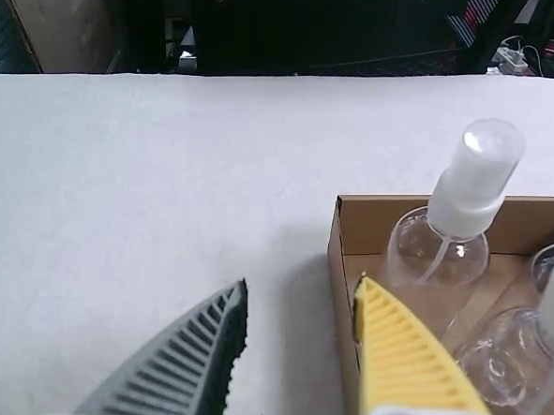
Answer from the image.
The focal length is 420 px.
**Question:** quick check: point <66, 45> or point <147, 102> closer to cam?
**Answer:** Should be point <147, 102>.

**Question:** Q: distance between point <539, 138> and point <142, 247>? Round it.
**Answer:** 15 inches

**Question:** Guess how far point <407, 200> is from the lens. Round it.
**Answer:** That's 10 inches.

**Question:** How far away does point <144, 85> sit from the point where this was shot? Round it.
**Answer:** Maybe 18 inches.

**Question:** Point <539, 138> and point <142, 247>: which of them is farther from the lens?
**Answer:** Point <539, 138> is deeper.

